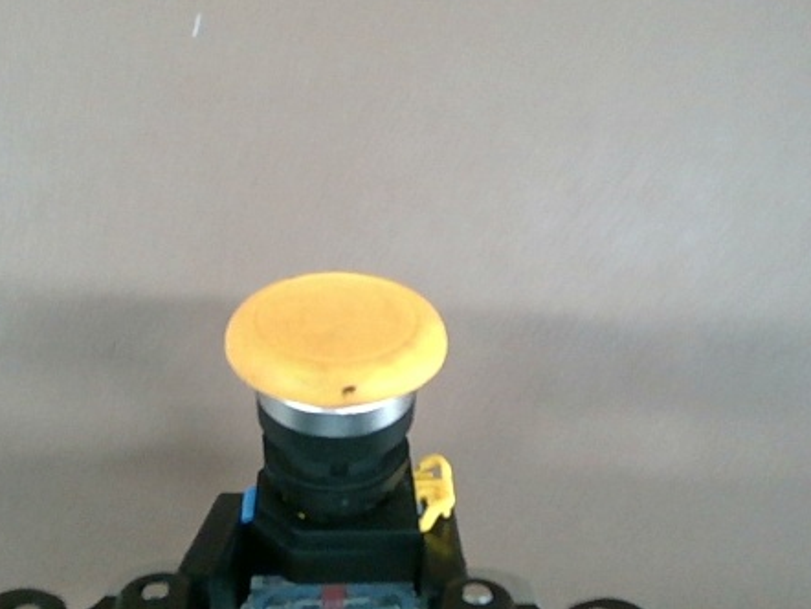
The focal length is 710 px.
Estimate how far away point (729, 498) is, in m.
0.248
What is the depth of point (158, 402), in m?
0.225
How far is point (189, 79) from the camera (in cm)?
22.2
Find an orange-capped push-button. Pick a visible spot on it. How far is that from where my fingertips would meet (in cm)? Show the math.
Where the fingertips would meet: pixel (333, 564), depth ≈ 16.4 cm
Orange-capped push-button: pixel (329, 342), depth ≈ 12.4 cm
Ahead = object depth - fingertip depth = 12.4 - 16.4 = -4.0 cm
Right of the fingertips ≈ 0.2 cm
Down from the fingertips ≈ -5.4 cm
Straight-line distance = √(ahead² + right² + down²) = √((-4.0)² + 0.2² + (-5.4)²) = 6.7 cm
